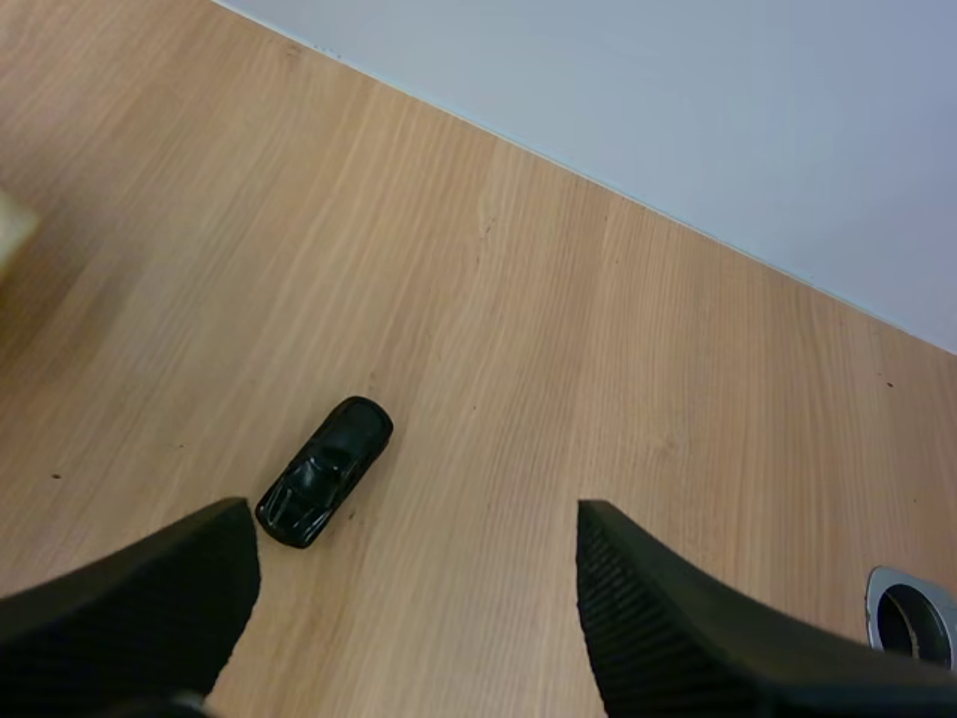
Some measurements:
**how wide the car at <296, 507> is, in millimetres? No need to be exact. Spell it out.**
Twenty-seven millimetres.

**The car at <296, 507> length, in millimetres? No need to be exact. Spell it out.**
Sixty-seven millimetres.

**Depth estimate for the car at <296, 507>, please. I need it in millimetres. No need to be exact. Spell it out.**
Two hundred twenty-nine millimetres.

